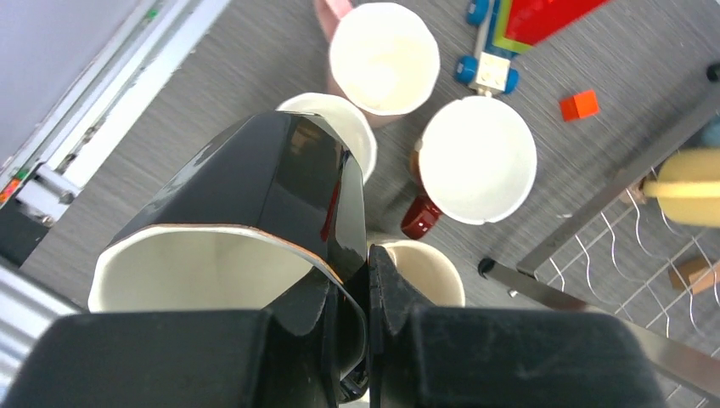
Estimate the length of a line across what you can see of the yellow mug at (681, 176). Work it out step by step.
True size ≈ 7.4 cm
Edges: (681, 151), (681, 223)
Apparent size = 223 − 151 = 72 px
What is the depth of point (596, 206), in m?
0.356
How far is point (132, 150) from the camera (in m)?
0.351
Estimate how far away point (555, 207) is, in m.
0.426
